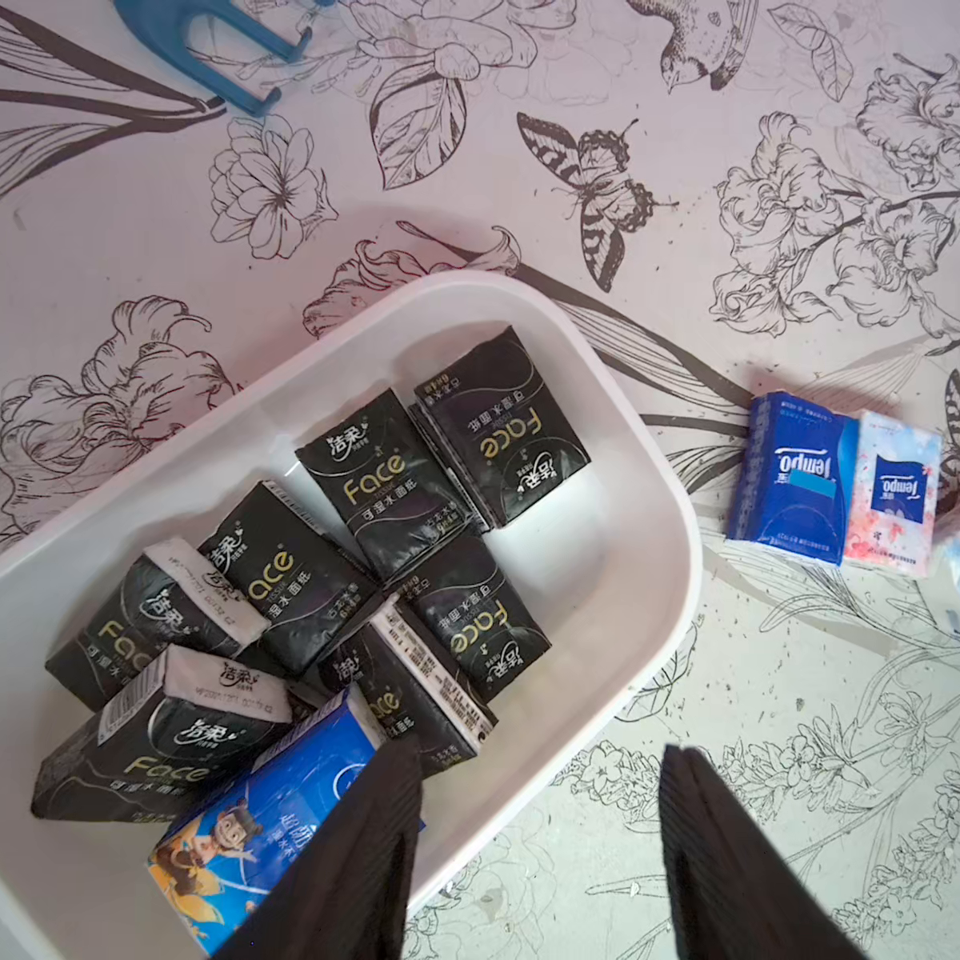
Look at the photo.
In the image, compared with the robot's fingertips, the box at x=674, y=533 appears higher.
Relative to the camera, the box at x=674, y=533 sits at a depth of 217 mm.
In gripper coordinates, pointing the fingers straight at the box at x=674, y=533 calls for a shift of 52 mm right and 30 mm down.
